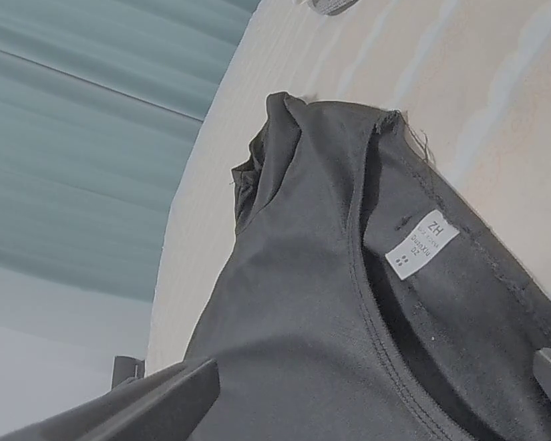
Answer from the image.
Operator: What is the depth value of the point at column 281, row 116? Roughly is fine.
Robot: 12 inches
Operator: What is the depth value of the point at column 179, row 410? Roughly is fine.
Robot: 3 inches
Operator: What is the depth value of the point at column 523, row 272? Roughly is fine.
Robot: 4 inches
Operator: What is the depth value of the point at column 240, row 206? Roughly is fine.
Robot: 16 inches
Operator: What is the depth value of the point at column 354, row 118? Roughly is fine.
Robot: 8 inches
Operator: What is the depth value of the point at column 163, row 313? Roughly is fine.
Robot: 40 inches
